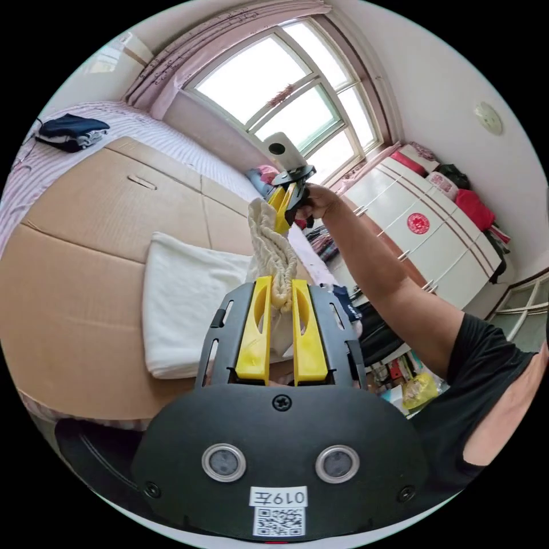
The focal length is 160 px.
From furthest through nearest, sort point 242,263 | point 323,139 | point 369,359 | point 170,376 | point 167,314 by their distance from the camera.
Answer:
point 323,139, point 369,359, point 242,263, point 167,314, point 170,376

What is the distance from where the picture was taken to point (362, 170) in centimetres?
317.1

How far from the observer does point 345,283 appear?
9.395ft

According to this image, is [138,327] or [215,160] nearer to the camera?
[138,327]

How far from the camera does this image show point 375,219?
2767 mm

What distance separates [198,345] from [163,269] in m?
0.189

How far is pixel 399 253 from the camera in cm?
241.9

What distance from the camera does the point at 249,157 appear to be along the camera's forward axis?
7.374 ft

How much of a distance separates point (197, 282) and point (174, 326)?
133 mm

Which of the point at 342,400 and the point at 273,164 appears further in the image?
the point at 273,164

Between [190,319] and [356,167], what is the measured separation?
4.901 meters

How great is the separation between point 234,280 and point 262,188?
7.003 feet

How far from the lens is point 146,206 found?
402mm

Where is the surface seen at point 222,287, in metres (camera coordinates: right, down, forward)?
(-0.145, 0.022, 0.413)

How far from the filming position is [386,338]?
6.865 ft

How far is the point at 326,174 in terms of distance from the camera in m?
3.535

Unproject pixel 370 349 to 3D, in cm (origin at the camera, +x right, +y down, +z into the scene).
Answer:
(150.2, 112.6, 216.1)

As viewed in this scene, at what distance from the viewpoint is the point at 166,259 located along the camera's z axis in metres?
0.331

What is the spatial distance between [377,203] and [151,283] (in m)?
3.822

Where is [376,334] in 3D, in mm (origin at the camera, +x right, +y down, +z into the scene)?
(1587, 882, 2193)

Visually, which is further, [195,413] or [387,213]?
[387,213]

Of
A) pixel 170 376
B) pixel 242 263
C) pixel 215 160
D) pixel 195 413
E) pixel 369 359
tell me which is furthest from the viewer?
pixel 369 359

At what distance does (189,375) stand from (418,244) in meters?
3.489
